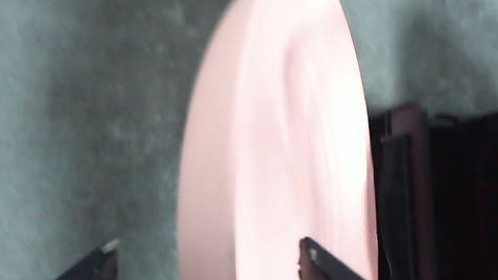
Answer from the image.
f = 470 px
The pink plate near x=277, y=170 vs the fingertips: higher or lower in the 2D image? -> Higher.
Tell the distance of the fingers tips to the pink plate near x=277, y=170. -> Around 10.3 centimeters.
